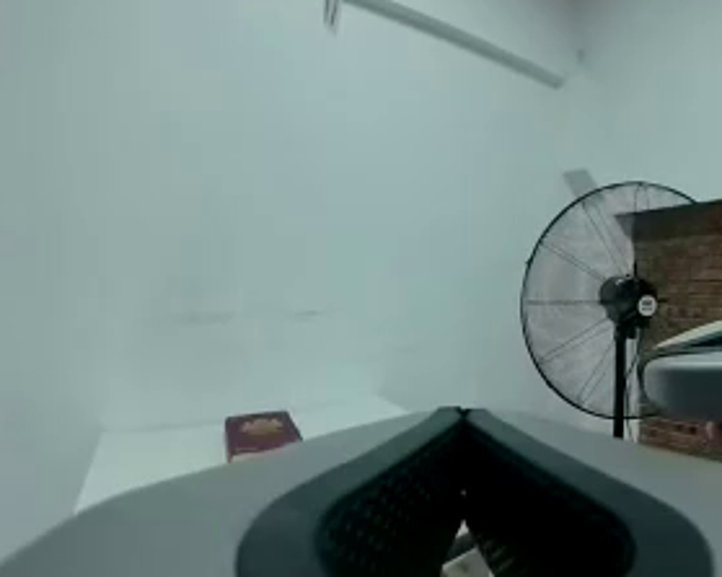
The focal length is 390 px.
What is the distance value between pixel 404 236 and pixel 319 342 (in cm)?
42.9

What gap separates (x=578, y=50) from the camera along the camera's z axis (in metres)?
1.579

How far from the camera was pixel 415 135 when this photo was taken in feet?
4.122

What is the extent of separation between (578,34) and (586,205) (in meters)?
1.284

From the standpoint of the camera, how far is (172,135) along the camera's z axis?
0.951 m

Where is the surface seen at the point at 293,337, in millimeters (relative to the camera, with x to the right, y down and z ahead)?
(-188, 138, 1120)

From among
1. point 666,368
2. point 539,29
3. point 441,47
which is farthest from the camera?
point 539,29

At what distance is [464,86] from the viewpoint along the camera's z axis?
1.340m

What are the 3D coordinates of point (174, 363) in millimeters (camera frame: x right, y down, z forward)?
(-472, 194, 991)

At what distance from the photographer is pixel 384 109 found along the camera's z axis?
1.200 meters

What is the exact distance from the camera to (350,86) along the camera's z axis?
1.146 m

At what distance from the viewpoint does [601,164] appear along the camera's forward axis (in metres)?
1.538

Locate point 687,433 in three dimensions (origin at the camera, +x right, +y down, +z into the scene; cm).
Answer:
(146.2, 74.6, 139.9)

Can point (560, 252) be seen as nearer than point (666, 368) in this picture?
No

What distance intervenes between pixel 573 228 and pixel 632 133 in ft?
2.679

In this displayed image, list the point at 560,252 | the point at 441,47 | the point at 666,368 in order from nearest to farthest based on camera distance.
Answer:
the point at 666,368
the point at 560,252
the point at 441,47

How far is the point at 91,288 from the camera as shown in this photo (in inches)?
35.39

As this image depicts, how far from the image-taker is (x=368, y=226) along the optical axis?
1.200 metres

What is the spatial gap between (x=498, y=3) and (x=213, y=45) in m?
1.199

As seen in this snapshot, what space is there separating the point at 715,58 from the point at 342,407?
1.967 m

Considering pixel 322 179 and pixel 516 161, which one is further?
pixel 516 161

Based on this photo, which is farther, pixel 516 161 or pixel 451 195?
pixel 516 161

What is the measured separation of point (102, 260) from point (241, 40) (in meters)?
0.697
